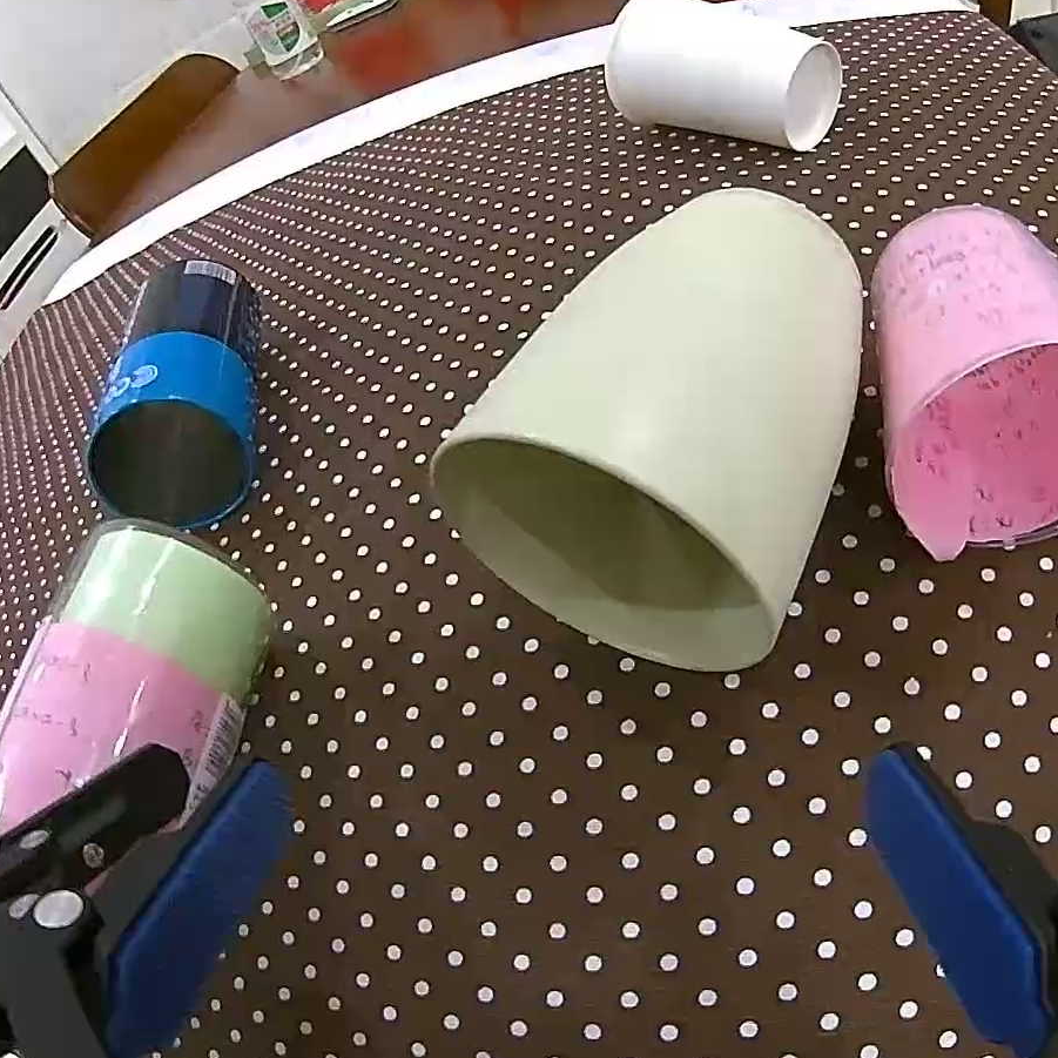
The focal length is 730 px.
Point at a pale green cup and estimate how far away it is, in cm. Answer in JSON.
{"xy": [666, 438], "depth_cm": 11.9}
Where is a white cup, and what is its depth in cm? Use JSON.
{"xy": [725, 68], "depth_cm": 24.5}
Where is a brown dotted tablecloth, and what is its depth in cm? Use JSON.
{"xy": [689, 826], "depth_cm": 15.4}
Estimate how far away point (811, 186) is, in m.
0.253
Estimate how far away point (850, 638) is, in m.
0.164
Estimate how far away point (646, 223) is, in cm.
26.9
